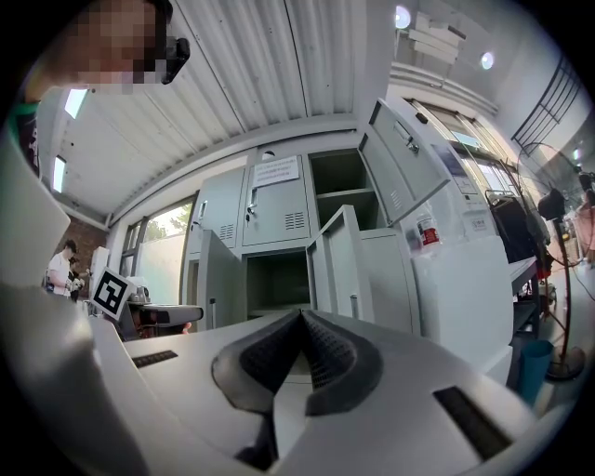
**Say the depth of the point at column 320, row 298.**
It's 38.7 centimeters away.

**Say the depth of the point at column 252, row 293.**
It's 52.5 centimeters away.

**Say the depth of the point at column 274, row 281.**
It's 83.8 centimeters away.

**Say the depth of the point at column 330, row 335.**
It's 7.1 centimeters away.

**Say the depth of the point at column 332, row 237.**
It's 31.1 centimeters away.

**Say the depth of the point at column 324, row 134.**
It's 130.1 centimeters away.

